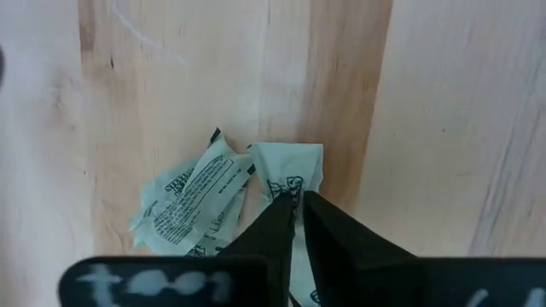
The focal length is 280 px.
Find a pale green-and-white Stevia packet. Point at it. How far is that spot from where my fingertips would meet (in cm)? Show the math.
Where the fingertips would meet: pixel (300, 204), depth ~ 11.0 cm
Pale green-and-white Stevia packet: pixel (192, 199), depth ~ 10.6 cm
Ahead = object depth - fingertip depth = 10.6 - 11.0 = -0.4 cm
Right of the fingertips ~ -4.2 cm
Down from the fingertips ~ -0.2 cm
Straight-line distance = sqrt(ahead**2 + right**2 + down**2) = sqrt((-0.4)**2 + (-4.2)**2 + (-0.2)**2) = 4.2 cm
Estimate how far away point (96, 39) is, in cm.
12.1
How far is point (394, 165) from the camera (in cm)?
10.4
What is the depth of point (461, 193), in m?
0.10
